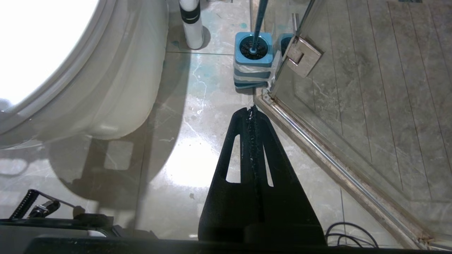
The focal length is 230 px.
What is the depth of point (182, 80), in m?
0.745
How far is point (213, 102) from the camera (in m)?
0.720
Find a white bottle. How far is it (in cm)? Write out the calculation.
Pixel: (190, 24)
Endpoints: (183, 25), (201, 23)
Size in the image = √((201 - 183)² + (25 - 23)²) = 18 px
Actual size ≈ 5.4 cm
Depth = focal length · actual size / size in the image = 230 · 5.4 / 18 = 69.0 cm
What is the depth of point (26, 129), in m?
0.243
